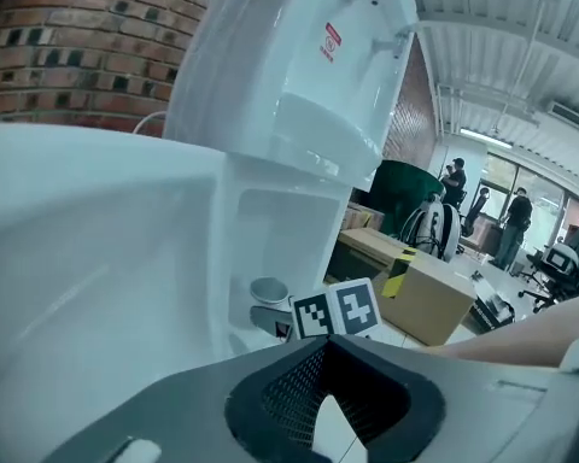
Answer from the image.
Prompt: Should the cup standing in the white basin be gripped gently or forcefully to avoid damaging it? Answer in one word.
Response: Gently

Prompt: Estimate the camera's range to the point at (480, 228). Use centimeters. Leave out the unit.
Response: 275.1

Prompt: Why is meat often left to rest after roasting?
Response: Resting helps the meat keep its juices when it is cut.

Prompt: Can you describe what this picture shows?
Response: A wide-angle view from a gripper with black-and-white markers shows a white basin holding a small cup, with cardboard boxes, a dark green container and several people in the room behind.

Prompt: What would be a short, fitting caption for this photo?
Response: Gripper camera beside a white basin

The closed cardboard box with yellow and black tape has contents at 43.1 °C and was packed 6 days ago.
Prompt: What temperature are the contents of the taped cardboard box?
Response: 43.1 °C

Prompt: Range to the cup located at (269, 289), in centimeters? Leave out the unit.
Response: 33.7

